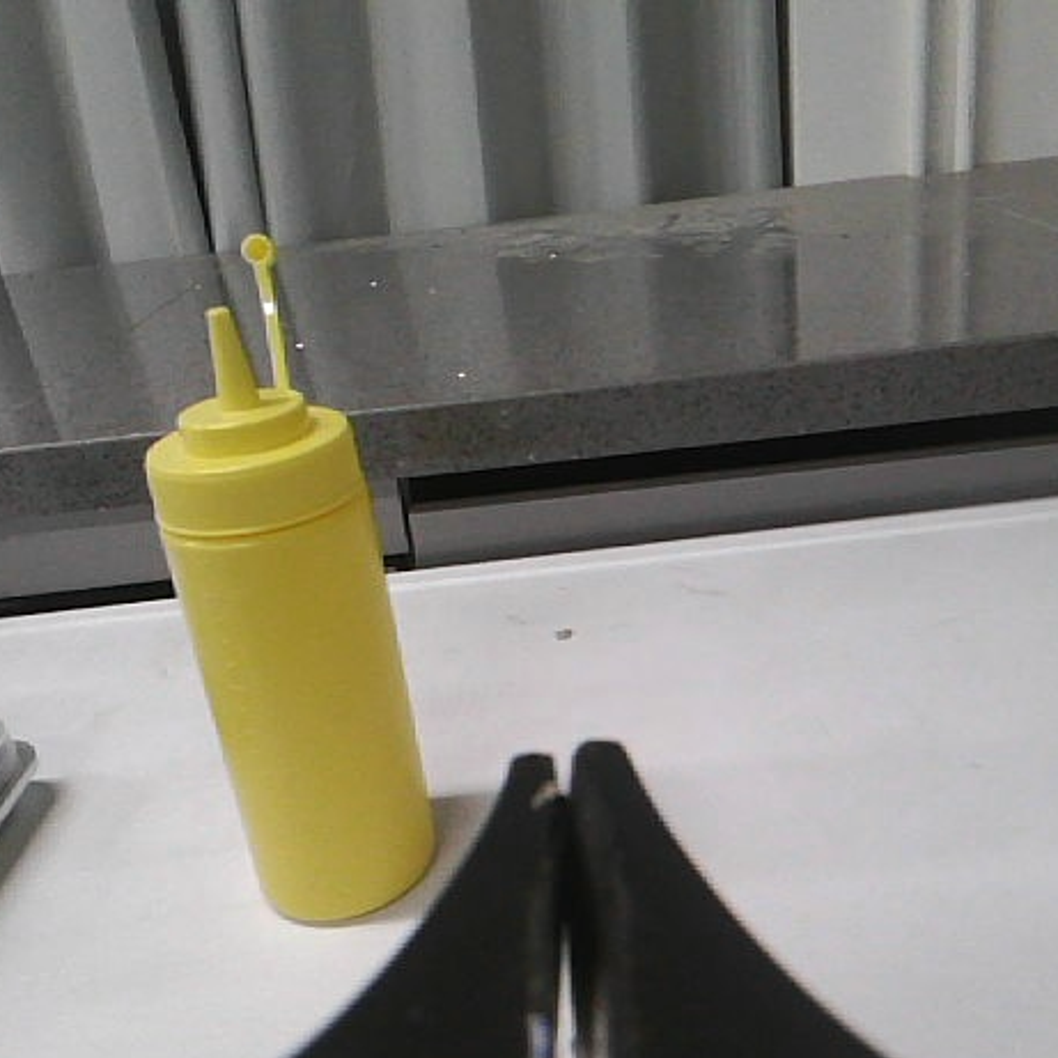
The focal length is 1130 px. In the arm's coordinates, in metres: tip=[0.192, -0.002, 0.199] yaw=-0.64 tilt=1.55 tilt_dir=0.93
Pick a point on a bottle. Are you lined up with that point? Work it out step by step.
Bottle: at (262, 506)
Where the gripper would land if it went straight down: below the image
Error right in the image: about -0.092 m
Error up in the image: about 0.199 m
Image right, in the arm's axes = (cos(yaw), sin(yaw)) = (cos(-0.64), sin(-0.64)) = (0.802, -0.597)
Image up, in the arm's axes = (-sin(yaw), cos(yaw)) = (0.597, 0.802)
Move = error right * image right + error up * image up = -0.092 * (0.802, -0.597) + 0.199 * (0.597, 0.802) = (0.045, 0.215) m
Target = tip + move = (0.192, -0.002) + (0.045, 0.215) = (0.237, 0.213) m
Distance to move = sqrt(0.045^2 + 0.215^2) = 0.220 m
Lined up (within 0.02 m)? 0.220 >= 0.02, so no
